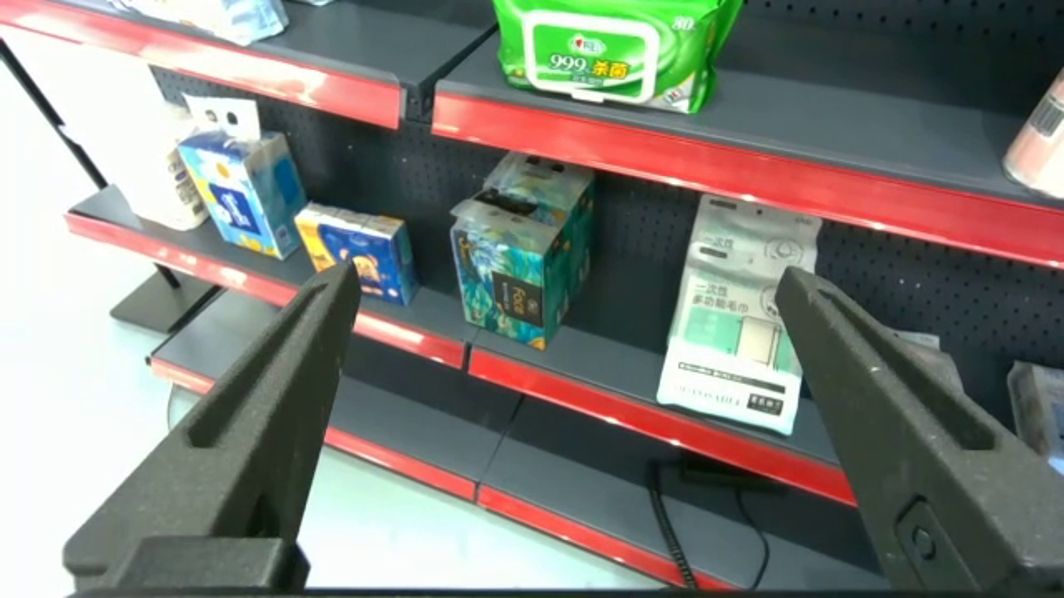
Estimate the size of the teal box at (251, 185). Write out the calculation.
Actual size ≈ 19.3 cm
Endpoints: (227, 134), (286, 257)
Size in pixels = √((286 - 227)² + (257 - 134)²) = 136 px
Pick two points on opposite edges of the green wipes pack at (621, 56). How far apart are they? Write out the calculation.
Actual size ≈ 18.1 cm
Endpoints: (499, 56), (715, 56)
Size in pixels = 715 - 499 = 216 px
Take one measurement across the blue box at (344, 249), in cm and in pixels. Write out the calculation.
Actual size ≈ 15.5 cm
Endpoints: (303, 240), (413, 265)
Size in pixels = √((413 - 303)² + (265 - 240)²) = 113 px
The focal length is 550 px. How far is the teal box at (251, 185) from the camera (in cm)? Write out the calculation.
Depth = focal length × actual size / size in pixels = 550 × 19.3 / 136 = 78.1 cm
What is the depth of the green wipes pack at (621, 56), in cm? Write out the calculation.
Depth = focal length × actual size / size in pixels = 550 × 18.1 / 216 = 46.1 cm
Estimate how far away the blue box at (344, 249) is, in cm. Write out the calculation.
Depth = focal length × actual size / size in pixels = 550 × 15.5 / 113 = 75.4 cm
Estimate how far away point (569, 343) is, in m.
0.77
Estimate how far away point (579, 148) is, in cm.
47.5
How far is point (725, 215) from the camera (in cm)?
73.4
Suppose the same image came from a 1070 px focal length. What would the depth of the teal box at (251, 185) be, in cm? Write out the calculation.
Depth = focal length × actual size / size in pixels = 1070 × 19.3 / 136 = 151.8 cm
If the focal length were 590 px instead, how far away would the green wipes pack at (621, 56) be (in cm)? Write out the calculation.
Depth = focal length × actual size / size in pixels = 590 × 18.1 / 216 = 49.4 cm
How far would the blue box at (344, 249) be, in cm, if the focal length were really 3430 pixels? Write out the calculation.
Depth = focal length × actual size / size in pixels = 3430 × 15.5 / 113 = 470.5 cm
